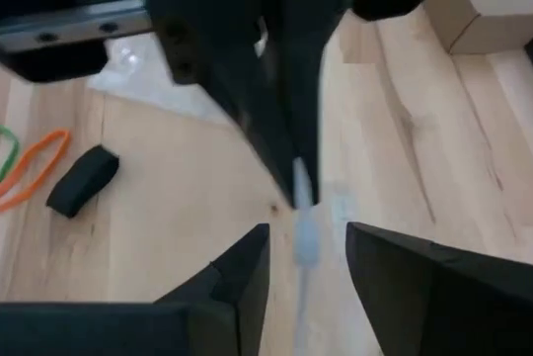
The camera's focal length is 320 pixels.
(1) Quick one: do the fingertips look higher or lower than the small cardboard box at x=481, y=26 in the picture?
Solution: lower
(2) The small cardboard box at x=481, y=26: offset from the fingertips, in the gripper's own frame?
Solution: right by 7.8 in, up by 3.5 in, forward by 10.4 in
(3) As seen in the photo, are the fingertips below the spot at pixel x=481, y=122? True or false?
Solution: true
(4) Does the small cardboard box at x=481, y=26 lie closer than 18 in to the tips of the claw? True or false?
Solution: true
